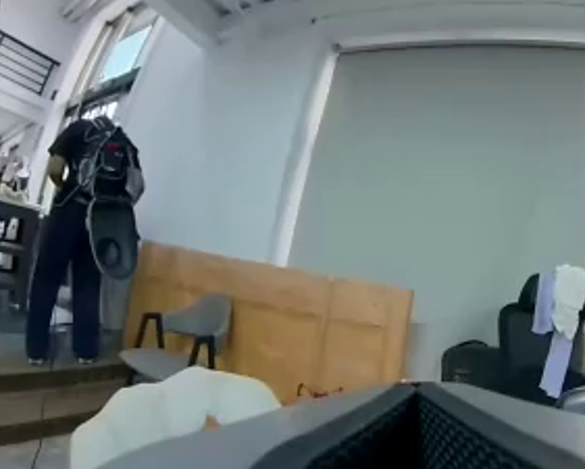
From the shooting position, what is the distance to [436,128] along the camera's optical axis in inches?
62.31

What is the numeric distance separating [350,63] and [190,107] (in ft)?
4.43

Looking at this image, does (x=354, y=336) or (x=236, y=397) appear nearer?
(x=236, y=397)

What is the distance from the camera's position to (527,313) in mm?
983

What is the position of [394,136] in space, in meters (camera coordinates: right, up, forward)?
(0.572, 0.582, 1.720)

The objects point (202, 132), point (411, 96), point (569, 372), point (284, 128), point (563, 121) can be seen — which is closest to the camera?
point (569, 372)

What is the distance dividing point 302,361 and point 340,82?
174.8cm

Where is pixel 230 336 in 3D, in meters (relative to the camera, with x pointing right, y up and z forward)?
(-0.372, -0.577, 1.848)

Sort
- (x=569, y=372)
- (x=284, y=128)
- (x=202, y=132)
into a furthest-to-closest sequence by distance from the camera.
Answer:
(x=202, y=132), (x=284, y=128), (x=569, y=372)

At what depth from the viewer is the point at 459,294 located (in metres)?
1.40

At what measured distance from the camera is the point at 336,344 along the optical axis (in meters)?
1.49

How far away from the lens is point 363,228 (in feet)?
5.70

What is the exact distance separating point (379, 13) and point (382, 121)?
72.8cm

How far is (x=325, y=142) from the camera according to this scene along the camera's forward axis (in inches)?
77.85

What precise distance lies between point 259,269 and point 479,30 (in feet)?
6.36

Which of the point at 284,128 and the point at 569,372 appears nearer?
the point at 569,372

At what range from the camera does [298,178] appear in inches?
78.10

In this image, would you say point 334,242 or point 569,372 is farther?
point 334,242

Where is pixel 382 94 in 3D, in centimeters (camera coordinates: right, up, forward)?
(51.9, 88.5, 181.4)

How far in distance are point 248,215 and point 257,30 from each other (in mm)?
1516

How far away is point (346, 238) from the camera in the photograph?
178.7 cm

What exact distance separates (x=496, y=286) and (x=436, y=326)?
37.2 cm

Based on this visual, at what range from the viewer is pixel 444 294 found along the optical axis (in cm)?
143.6
